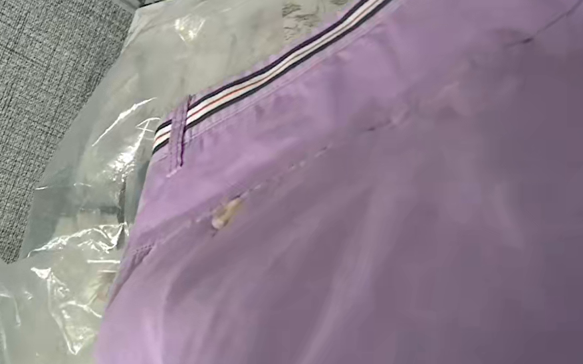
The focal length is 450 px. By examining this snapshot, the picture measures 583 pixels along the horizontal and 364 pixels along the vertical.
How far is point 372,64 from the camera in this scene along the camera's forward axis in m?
0.224

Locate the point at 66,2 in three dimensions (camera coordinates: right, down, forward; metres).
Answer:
(-0.424, -0.317, 0.754)

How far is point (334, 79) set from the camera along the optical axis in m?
0.226

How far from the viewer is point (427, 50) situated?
219 millimetres

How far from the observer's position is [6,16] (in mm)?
683

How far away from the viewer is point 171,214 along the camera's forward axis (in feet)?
0.793

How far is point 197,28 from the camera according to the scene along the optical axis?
63.8 centimetres

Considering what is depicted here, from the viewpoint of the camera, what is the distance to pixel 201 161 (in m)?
0.241

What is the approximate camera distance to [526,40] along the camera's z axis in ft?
0.685

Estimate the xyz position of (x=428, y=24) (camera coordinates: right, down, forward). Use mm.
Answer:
(59, -68, 217)

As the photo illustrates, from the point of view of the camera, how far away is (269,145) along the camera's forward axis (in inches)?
9.24
